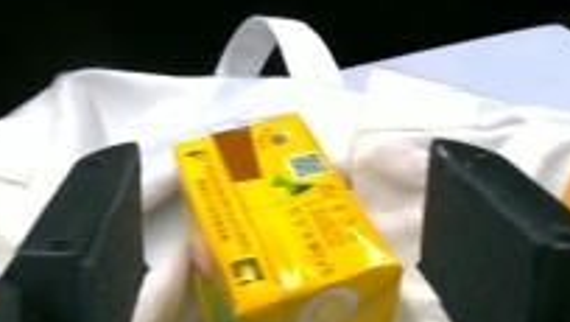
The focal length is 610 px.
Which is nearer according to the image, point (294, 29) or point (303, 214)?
point (303, 214)

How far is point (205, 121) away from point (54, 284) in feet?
0.504

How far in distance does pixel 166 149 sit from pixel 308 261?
0.087 metres

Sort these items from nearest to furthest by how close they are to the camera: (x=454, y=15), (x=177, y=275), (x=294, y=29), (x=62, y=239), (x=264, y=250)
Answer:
(x=62, y=239) < (x=264, y=250) < (x=177, y=275) < (x=294, y=29) < (x=454, y=15)

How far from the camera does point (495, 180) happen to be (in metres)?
0.090

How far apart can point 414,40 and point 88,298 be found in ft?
4.162

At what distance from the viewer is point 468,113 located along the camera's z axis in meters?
0.187

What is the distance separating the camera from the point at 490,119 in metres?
0.185

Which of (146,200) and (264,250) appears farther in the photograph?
(146,200)

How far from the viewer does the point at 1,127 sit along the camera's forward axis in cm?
21.5

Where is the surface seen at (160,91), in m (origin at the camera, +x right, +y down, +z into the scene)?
(-0.052, -0.029, 0.248)

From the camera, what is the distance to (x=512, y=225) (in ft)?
0.258

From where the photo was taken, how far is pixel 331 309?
5.60 inches

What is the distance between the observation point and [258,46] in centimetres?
34.4

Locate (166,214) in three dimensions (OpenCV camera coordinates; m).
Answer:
(-0.042, 0.019, 0.213)

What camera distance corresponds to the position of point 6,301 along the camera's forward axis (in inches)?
2.43

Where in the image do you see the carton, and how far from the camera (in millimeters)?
[286, 284], 137 millimeters

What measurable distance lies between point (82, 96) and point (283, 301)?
0.138 m
